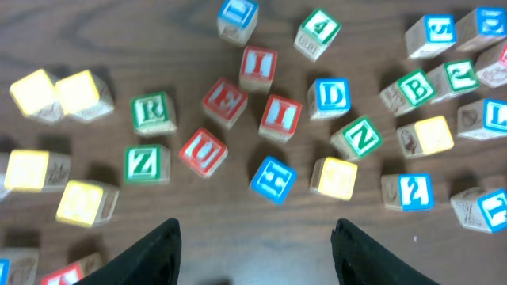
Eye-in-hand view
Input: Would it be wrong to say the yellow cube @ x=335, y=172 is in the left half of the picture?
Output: yes
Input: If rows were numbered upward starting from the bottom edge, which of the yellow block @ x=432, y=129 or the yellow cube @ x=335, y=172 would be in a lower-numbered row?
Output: the yellow cube
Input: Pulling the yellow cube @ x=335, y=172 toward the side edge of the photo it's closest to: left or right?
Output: right
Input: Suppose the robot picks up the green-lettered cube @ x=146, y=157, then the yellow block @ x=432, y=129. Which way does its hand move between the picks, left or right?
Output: right
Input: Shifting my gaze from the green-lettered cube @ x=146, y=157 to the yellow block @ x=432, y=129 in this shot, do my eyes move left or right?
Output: right
